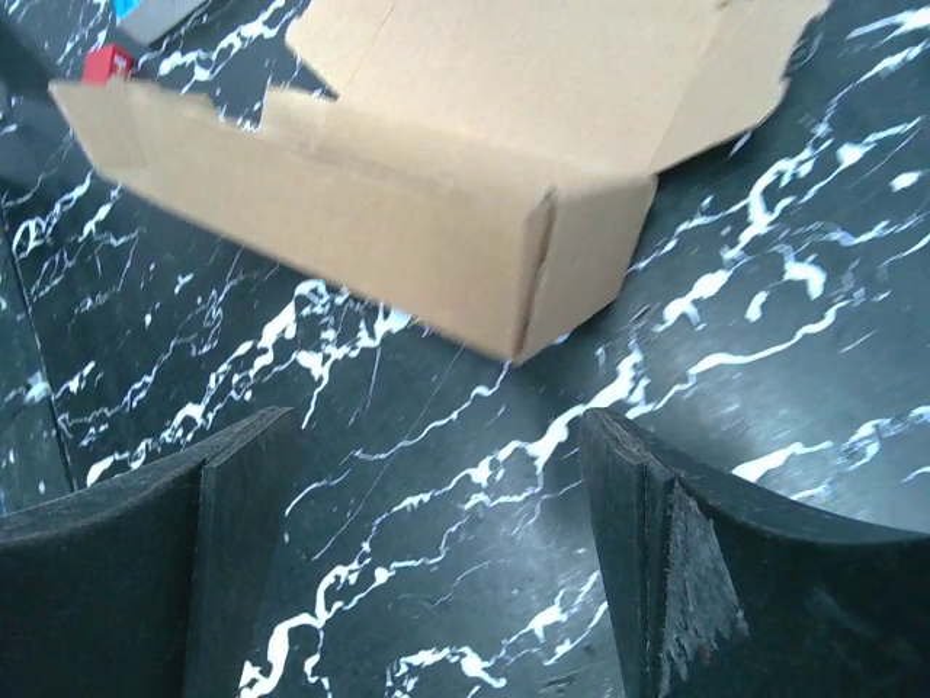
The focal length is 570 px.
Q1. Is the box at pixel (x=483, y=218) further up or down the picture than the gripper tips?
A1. The box at pixel (x=483, y=218) is further up in the picture.

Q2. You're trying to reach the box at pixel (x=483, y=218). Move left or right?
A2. Going by the photo, right.

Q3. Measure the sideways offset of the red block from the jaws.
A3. 23.3 cm left.

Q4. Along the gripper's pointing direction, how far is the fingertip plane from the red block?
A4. Around 32.5 cm to go.

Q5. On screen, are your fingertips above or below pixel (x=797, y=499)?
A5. The fingertips appear above pixel (x=797, y=499) in the picture.

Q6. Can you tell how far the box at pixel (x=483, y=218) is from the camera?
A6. It's about 15.4 cm away.

